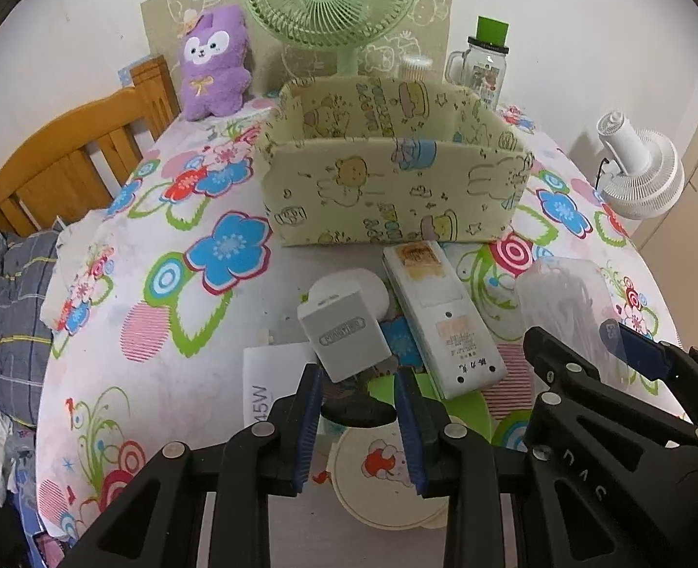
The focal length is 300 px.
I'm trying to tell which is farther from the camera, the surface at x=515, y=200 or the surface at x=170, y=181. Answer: surface at x=170, y=181
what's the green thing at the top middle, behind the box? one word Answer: fan
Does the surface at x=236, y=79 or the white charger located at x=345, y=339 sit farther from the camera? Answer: surface at x=236, y=79
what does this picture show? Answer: a black gripper reaching over a table with a floral cloth, where a pale cartoon-print box and some small white items are sitting.
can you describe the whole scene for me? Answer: a table with a colorful flowered cloth holds a cream box with cartoon prints, a purple plush toy, a jar with a green lid and a couple of fans. closer to the black gripper there's a white cube-shaped charger, a long white device and a round item with a cartoon on it. a wooden chair is off to the left.
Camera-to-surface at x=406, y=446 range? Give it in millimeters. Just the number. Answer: 85
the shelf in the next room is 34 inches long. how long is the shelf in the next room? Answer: it's 34 inches long.
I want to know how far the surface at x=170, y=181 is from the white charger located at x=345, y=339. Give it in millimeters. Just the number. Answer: 328
